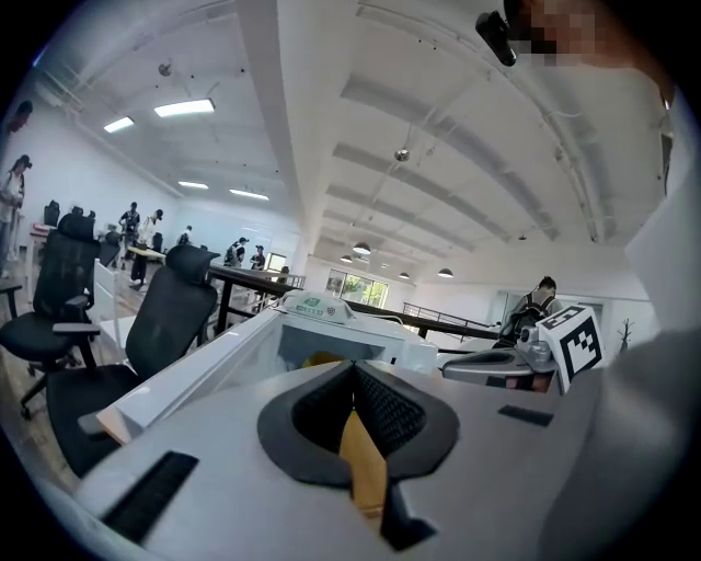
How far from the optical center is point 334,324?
0.399 meters

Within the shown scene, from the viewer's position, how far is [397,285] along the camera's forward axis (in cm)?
604.1

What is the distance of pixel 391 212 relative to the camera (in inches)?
173.72

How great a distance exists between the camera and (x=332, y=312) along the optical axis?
1.319ft

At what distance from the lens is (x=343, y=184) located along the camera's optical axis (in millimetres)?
3898

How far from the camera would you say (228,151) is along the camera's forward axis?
2747 mm

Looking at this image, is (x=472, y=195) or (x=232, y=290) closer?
(x=232, y=290)

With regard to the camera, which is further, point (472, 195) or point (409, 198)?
point (409, 198)

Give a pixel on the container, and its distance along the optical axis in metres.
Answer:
(320, 358), 0.531 metres

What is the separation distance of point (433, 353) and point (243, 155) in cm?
483.8

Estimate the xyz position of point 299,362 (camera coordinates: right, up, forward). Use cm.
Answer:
(-18.0, -28.2, 51.0)

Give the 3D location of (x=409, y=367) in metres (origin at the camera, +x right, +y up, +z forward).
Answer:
(0.151, -0.240, 0.402)

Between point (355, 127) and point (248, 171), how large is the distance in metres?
3.066

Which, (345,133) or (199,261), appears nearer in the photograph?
(199,261)

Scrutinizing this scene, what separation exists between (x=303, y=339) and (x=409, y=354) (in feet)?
1.083

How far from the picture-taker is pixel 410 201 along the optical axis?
3.847 metres

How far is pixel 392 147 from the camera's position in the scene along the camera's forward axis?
2507mm

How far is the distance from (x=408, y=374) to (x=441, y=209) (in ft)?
15.360
